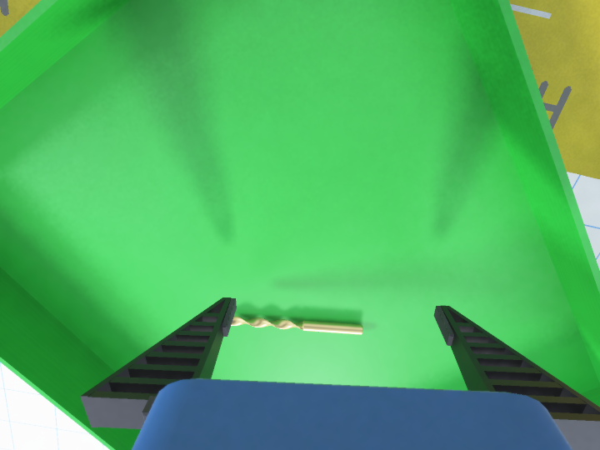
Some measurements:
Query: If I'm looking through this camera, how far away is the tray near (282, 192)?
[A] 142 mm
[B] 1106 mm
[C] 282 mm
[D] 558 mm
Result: A
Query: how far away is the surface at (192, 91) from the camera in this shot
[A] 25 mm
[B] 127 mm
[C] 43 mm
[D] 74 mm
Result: B
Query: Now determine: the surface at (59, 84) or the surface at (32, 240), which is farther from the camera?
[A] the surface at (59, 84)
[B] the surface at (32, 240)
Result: B
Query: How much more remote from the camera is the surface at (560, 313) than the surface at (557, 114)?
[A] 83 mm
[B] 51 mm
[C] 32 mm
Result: C
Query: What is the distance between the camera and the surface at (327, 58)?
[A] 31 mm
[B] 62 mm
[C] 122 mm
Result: C
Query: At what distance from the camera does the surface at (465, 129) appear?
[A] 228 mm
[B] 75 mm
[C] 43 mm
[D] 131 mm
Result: D
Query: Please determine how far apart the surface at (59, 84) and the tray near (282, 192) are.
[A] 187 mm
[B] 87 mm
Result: B
